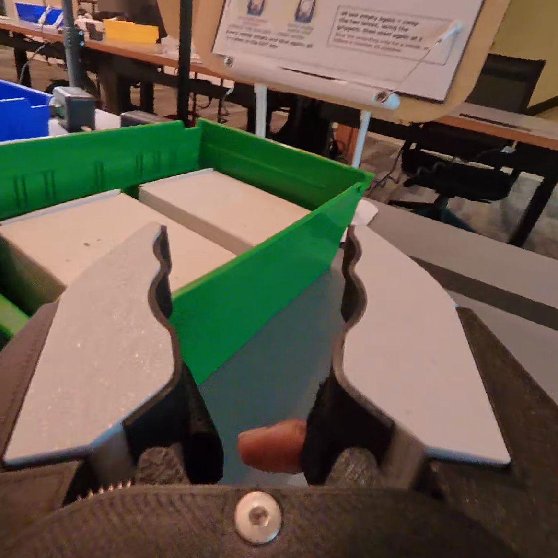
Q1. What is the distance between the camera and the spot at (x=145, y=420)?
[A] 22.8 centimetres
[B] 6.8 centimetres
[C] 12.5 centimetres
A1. B

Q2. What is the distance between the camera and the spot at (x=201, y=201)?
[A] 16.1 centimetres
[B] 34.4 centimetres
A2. B

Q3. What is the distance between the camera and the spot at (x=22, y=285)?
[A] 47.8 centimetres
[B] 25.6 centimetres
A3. B

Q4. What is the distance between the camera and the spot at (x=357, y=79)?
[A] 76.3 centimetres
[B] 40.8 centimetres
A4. B

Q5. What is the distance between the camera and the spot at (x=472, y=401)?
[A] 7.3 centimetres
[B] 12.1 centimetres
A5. A

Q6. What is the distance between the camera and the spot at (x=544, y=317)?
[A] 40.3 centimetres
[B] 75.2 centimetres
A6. A

